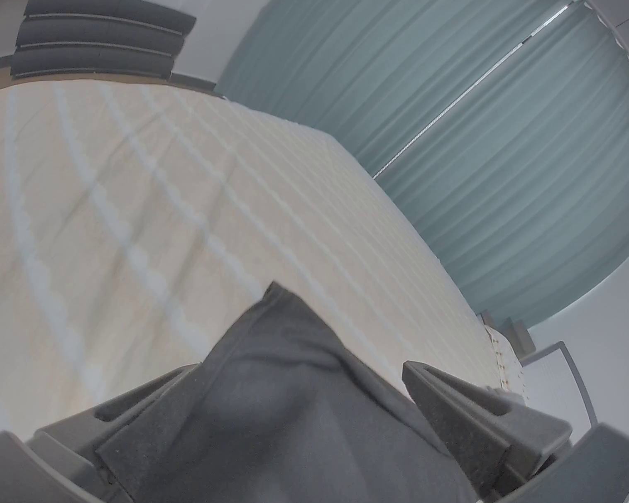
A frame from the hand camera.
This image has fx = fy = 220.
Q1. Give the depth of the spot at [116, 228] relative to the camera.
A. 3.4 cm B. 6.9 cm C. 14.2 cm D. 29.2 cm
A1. C. 14.2 cm

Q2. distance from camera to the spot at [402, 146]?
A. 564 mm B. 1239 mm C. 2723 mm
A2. B. 1239 mm

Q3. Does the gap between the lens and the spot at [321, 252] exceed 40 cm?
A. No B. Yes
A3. A. No

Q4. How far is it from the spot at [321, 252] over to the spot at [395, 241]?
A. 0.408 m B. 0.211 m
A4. A. 0.408 m

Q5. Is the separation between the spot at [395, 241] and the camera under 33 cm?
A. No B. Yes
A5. A. No

